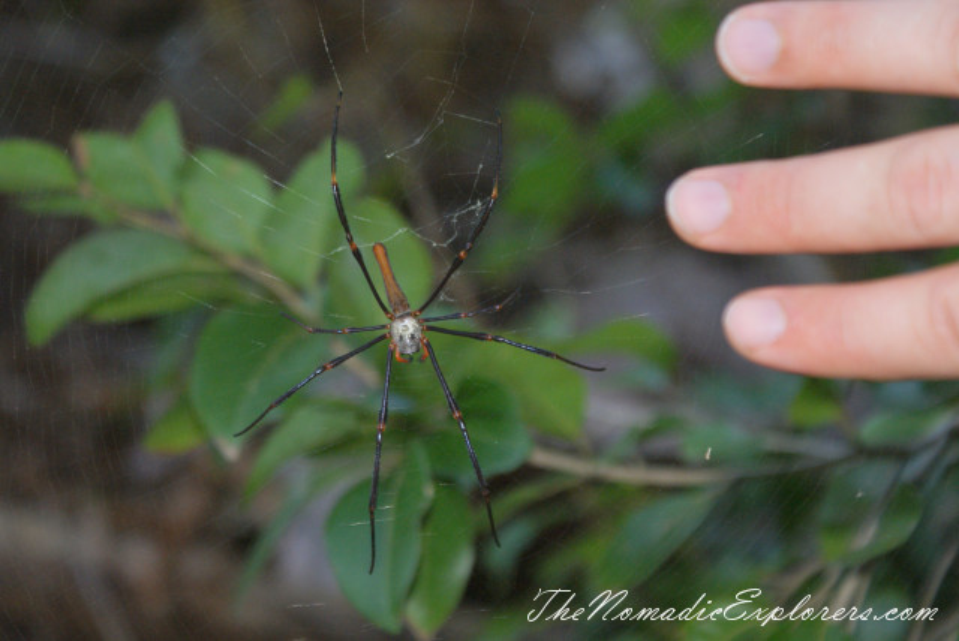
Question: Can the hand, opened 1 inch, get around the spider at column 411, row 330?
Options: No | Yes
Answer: No

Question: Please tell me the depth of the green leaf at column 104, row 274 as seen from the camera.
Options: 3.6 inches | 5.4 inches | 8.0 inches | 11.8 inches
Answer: 8.0 inches

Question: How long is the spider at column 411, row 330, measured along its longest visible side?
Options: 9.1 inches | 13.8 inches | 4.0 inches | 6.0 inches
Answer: 4.0 inches

